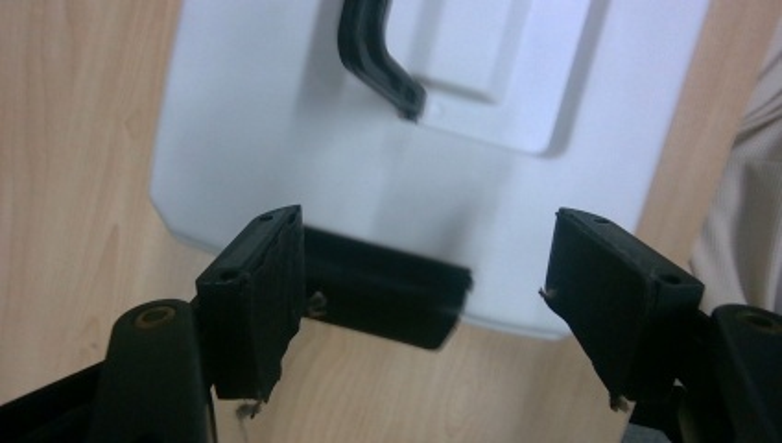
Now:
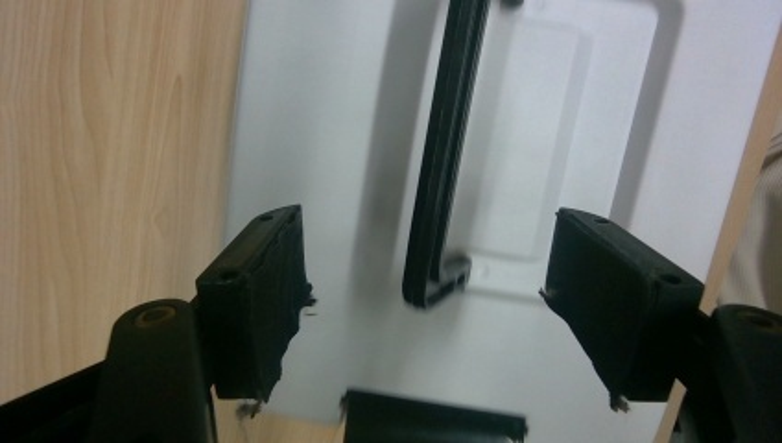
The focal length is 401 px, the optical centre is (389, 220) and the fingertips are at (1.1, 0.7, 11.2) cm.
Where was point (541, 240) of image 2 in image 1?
[497, 81]
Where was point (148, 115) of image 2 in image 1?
[131, 14]
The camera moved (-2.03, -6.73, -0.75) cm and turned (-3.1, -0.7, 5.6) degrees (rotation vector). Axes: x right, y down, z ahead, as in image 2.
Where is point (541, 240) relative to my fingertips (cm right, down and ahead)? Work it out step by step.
Same point in image 1: (497, 81)
Lens distortion: small
Without the rotation = (497, 81) rotated by (3.1, 0.7, -5.6) degrees = (489, 45)
Disparity in y = 45 - 240 = -195 px
Pixels from centre = 45 - 220 = -175 px
Depth = (focal length * move down - pixels from centre * move ahead) / disparity = (401 * (-6.73) - (-175) * (-0.75)) / (-195) = (-2698.73 - 131.25) / (-195) = -2829.98 / (-195) = 14.5 cm
Right of the camera = (x - centre x) * depth / focal length = (541 - 389) * 14.5 / 401 = 5.5 cm
Down from the camera = (y - centre y) * depth / focal length = (240 - 220) * 14.5 / 401 = 0.7 cm
From the fingertips = (right, down, depth) - fingertips = (5.5, 0.7, 14.5) - (1.1, 0.7, 11.2) = (4.4, 0.0, 3.3) cm
Between the fingers? no
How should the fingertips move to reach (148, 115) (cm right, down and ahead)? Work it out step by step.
Same point in image 1: (131, 14)
Lens distortion: small
Without the rotation = (131, 14) rotated by (3.1, 0.7, -5.6) degrees = (111, 14)
Disparity in y = 14 - 115 = -101 px
Pixels from centre = 14 - 220 = -206 px
Depth = (focal length * move down - pixels from centre * move ahead) / disparity = (401 * (-6.73) - (-206) * (-0.75)) / (-101) = (-2698.73 - 154.5) / (-101) = -2853.23 / (-101) = 28.2 cm
Right of the camera ≈ -17.1 cm
Down from the camera ≈ -7.5 cm
From the fingertips = (right, down, depth) - fingertips = (-17.1, -7.5, 28.2) - (1.1, 0.7, 11.2) = (-18.2, -8.2, 17.0) cm
Between the fingers? no
